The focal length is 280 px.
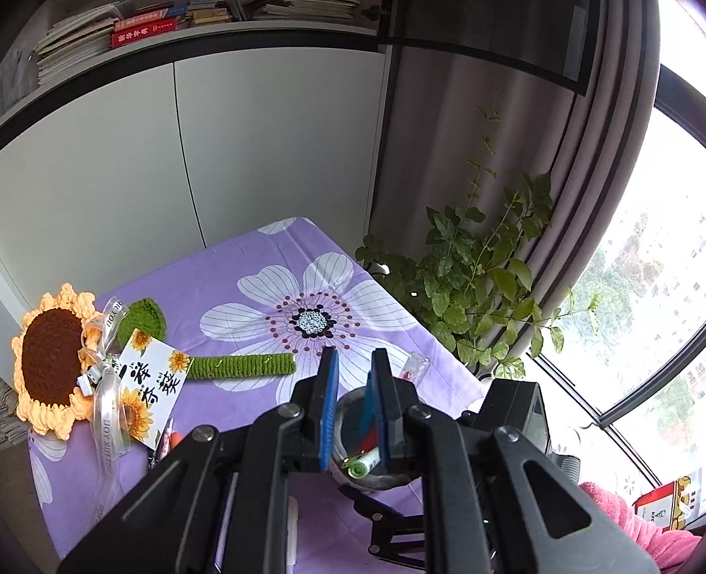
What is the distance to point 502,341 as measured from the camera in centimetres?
57.3

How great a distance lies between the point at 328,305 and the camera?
1.173 feet

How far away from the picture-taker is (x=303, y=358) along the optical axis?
0.992ft

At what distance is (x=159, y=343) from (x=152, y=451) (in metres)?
0.117

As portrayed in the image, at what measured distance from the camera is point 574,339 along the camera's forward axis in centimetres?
102.2

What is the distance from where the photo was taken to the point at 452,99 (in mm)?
568

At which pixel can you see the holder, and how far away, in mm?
(357,445), 154 mm

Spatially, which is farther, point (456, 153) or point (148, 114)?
point (456, 153)

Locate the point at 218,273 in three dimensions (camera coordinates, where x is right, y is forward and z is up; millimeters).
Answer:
(-196, 379, 20)

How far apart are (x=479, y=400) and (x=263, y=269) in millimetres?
331

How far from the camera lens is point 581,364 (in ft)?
3.140

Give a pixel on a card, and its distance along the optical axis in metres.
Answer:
(149, 390), 0.219 metres

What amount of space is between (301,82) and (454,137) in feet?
1.325

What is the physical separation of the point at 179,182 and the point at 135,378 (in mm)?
434

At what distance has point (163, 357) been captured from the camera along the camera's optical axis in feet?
0.796

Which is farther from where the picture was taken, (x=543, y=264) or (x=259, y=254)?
(x=543, y=264)

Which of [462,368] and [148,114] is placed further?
[148,114]

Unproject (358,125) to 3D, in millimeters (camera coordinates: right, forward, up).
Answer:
(14, 681, 440)

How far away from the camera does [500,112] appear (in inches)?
19.07

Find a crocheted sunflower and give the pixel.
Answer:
(52, 358)

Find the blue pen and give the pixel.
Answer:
[366, 406]

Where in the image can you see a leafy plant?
[486,279]
